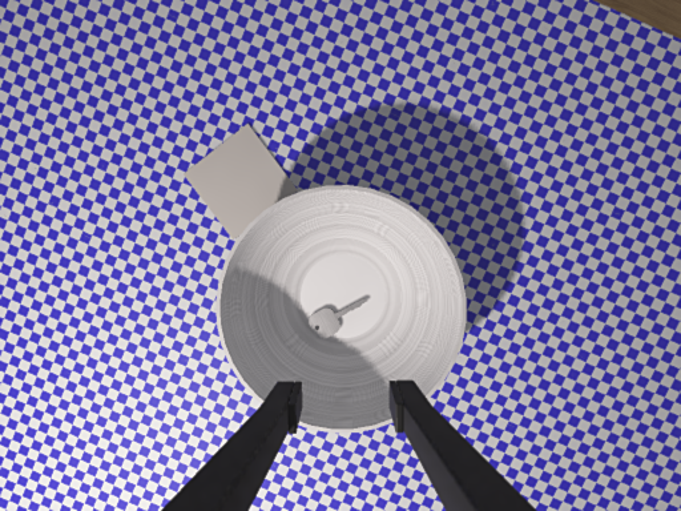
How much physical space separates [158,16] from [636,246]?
0.467m

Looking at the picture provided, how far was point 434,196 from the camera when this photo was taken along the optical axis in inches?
15.50

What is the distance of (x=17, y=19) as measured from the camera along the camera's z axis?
0.395m

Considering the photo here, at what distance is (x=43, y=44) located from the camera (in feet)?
1.299

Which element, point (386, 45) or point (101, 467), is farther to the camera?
point (101, 467)

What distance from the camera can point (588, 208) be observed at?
1.279 ft

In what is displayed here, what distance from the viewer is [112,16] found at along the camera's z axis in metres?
0.392

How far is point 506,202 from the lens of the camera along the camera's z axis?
39.2 cm

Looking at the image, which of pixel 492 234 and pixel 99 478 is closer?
pixel 492 234

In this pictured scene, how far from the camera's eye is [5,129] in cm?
40.3

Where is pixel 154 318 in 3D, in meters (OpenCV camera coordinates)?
(-0.172, 0.059, 0.411)

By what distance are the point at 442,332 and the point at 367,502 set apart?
189mm

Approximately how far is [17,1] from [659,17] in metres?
1.185

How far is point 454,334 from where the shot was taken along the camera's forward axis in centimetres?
34.0

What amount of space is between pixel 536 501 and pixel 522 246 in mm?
236

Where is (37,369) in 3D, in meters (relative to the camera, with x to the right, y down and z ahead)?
(-0.285, 0.107, 0.418)

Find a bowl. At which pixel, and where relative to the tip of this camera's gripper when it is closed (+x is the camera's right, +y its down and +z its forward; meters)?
[337, 272], offset (-0.005, -0.031, 0.250)

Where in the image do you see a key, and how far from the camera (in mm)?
(330, 320), 396 mm

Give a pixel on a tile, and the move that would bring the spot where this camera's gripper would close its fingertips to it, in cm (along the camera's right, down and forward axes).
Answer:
[240,181], offset (-9.1, -11.2, 24.9)
